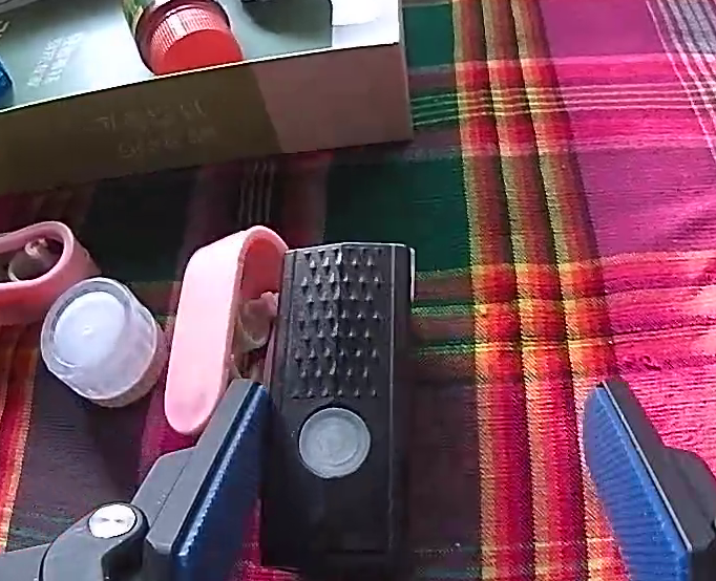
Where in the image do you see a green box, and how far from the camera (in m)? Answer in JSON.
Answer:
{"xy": [112, 145], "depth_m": 0.176}

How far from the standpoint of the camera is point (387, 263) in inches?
5.13

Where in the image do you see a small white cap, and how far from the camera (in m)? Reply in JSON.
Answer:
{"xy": [102, 339], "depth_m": 0.140}

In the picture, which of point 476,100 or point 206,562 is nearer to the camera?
point 206,562

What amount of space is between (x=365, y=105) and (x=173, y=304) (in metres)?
0.072

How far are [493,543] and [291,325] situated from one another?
59mm

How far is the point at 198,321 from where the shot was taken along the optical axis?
13.1 centimetres

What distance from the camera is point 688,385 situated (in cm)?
12.6

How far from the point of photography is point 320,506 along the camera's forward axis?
112 mm

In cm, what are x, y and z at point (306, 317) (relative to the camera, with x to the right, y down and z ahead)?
(-1.0, 0.5, 12.7)

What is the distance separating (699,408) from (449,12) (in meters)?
0.153

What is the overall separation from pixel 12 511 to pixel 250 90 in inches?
4.89

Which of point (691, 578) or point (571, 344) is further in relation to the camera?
point (571, 344)

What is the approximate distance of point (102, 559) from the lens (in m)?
0.072

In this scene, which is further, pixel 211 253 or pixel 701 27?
pixel 701 27

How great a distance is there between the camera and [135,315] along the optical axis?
0.142 meters

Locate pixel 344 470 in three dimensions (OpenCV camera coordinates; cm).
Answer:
(-0.3, 3.3, 11.4)

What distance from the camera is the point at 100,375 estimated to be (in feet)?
0.452

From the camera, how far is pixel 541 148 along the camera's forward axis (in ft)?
0.546
